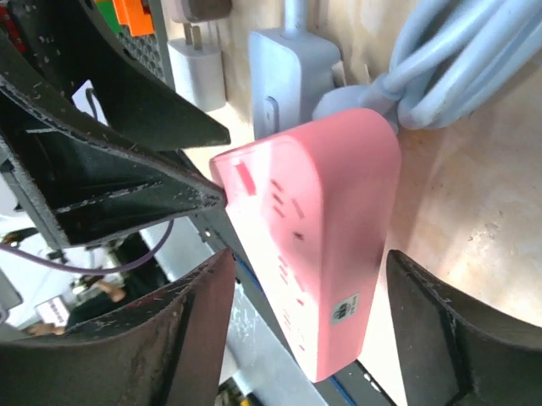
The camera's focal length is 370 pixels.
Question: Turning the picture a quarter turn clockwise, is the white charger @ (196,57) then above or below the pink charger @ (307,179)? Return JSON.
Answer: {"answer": "above"}

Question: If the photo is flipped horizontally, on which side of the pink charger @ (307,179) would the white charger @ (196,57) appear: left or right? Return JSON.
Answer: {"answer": "right"}

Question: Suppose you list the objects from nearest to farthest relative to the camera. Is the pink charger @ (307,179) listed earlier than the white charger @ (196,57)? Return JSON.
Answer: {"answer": "yes"}

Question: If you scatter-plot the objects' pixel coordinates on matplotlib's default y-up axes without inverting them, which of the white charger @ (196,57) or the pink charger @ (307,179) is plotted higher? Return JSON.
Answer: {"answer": "the pink charger"}

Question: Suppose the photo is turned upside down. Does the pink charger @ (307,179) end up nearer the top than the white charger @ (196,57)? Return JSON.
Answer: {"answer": "yes"}

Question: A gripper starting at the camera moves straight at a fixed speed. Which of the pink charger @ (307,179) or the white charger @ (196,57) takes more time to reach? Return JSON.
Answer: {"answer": "the white charger"}

